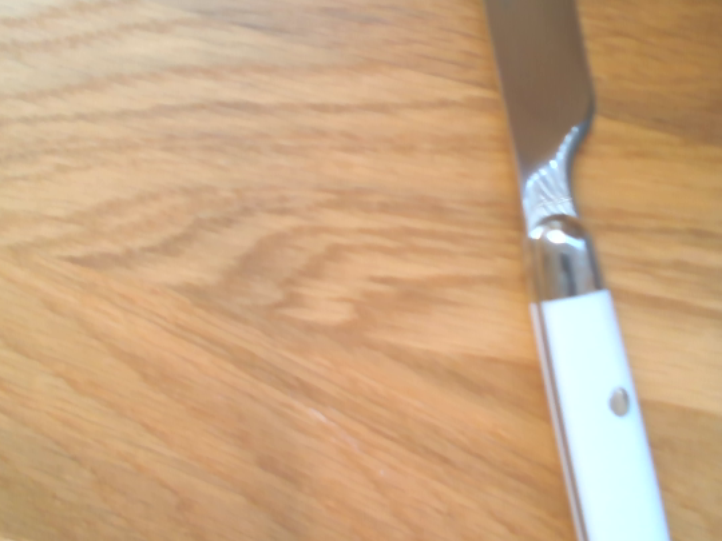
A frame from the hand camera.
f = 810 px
Query: Pixel (187, 470) — depth? Use millimetres. Roughly is fine. Number only.
Result: 156
Query: Give the depth of pixel (102, 128) relative to the camera. Use millimetres. Roughly is fine. Number only.
Result: 155
Query: What is the depth value of pixel (74, 94)? Use millimetres. Roughly is fine. Number only.
Result: 155
